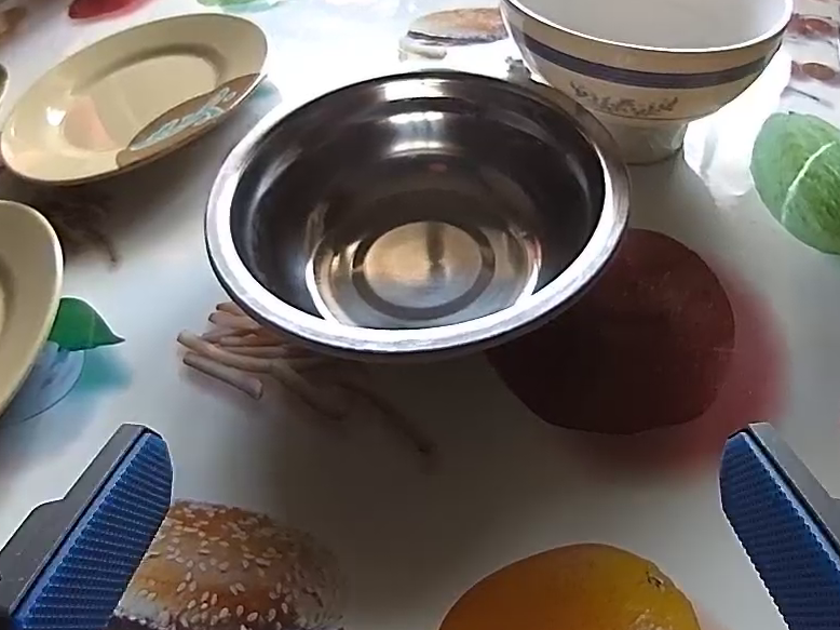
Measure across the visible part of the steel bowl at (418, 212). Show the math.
Actual size ≈ 12.5 cm
Opposite edges: (207, 240), (629, 187)
Size in the image = √((629 − 207)² + (240 − 187)²) = 425 px
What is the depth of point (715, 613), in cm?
13.4
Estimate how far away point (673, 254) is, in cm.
22.1
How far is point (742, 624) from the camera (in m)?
0.13
